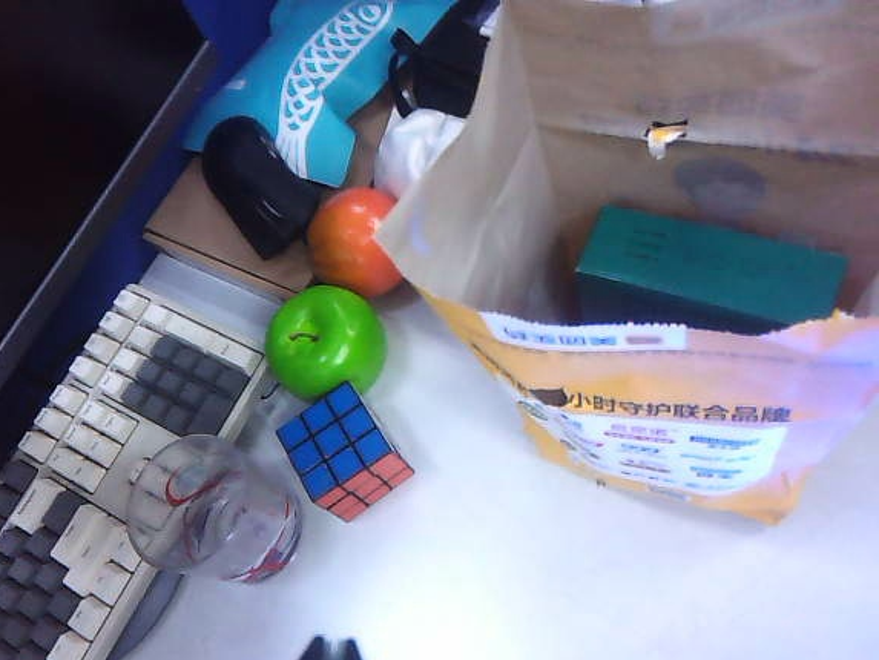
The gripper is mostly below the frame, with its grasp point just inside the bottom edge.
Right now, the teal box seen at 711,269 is 0.269 m from the gripper tips.
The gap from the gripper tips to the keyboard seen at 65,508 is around 0.442 m.
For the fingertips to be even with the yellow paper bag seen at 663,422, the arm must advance 0.142 m.
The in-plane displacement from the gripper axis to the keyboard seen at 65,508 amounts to 0.222 m to the left and 0.233 m down.
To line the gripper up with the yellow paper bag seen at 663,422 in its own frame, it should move 0.100 m to the right and 0.056 m down.
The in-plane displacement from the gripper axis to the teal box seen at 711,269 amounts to 0.143 m to the right and 0.031 m down.
